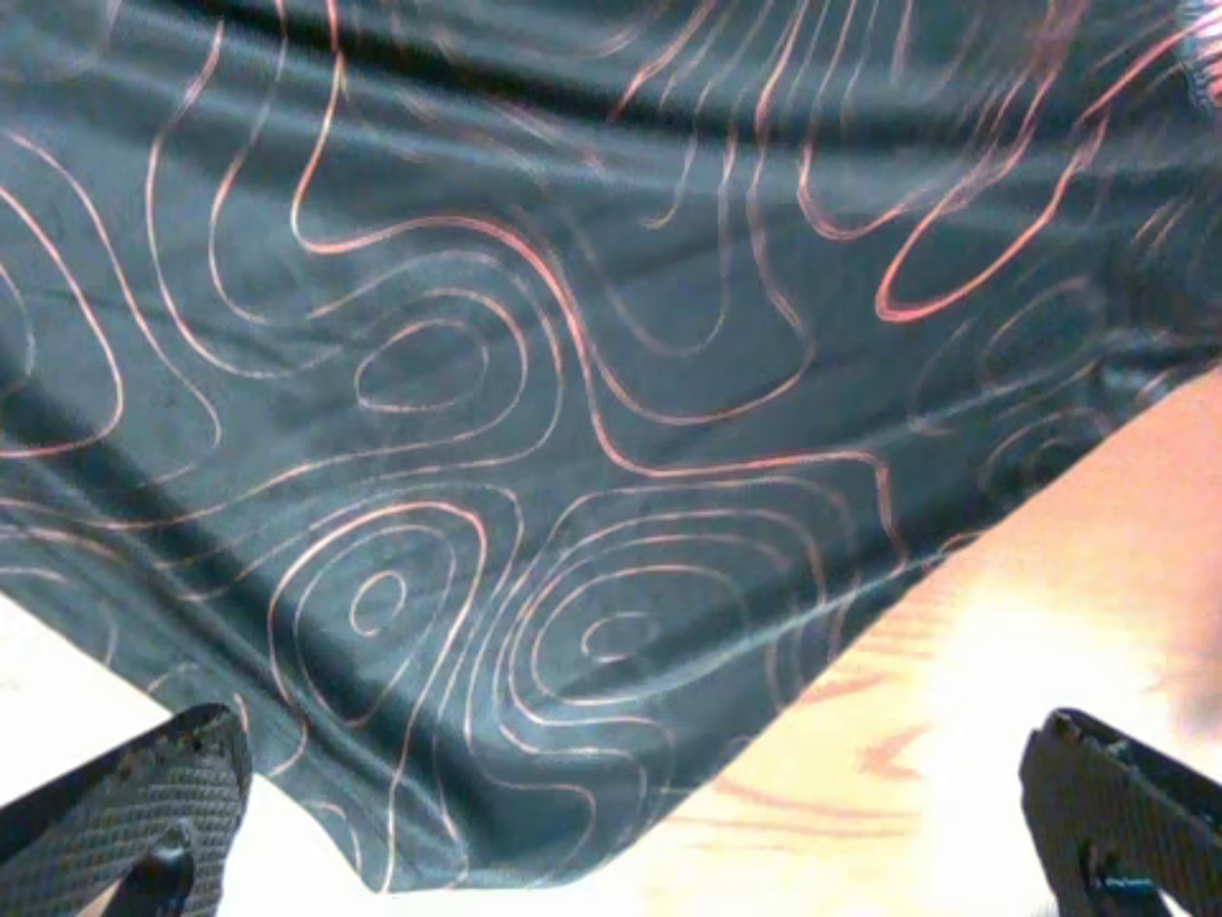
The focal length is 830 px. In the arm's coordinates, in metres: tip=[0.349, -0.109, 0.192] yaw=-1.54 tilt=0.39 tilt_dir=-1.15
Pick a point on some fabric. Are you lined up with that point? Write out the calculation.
Fabric: pixel (451, 352)
Where the gripper would land: (424, 383)
Error right in the picture ≈ 0.010 m
Error up in the picture ≈ 0.011 m
Picture right, in the arm's axes = (cos(yaw), sin(yaw)) = (cos(-1.54), sin(-1.54)) = (0.031, -1.000)
Picture up, in the arm's axes = (-sin(yaw), cos(yaw)) = (1.000, 0.031)
Move = error right × picture right + error up × picture up = 0.010 × (0.031, -1.000) + 0.011 × (1.000, 0.031) = (0.011, -0.010) m
Goal = tip + move = (0.349, -0.109) + (0.011, -0.010) = (0.360, -0.119) m
Distance to move = √(0.011² + (-0.010)²) = 0.015 m
Lined up (within 0.02 m)? 0.015 < 0.02, so yes
